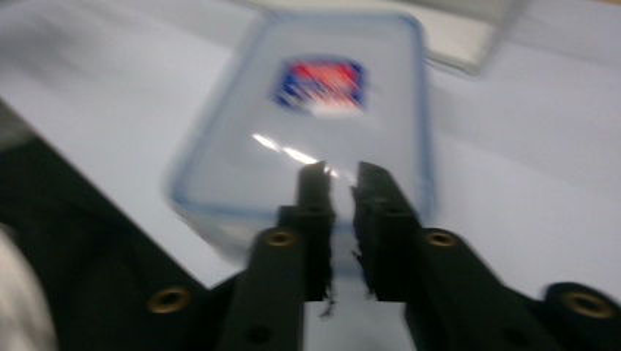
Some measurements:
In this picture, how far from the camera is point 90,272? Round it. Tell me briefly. The z-distance from the camera to point 90,272 is 25 cm.
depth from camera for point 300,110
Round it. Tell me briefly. In camera coordinates, point 300,110 has a depth of 18 cm.
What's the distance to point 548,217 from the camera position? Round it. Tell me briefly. Along the camera's viewing axis, point 548,217 is 20 cm out.
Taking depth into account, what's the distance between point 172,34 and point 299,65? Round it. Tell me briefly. The direct distance between point 172,34 and point 299,65 works out to 26 cm.
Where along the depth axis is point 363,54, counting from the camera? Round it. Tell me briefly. The distance between the lens and point 363,54 is 21 cm.
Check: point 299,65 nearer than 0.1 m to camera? no
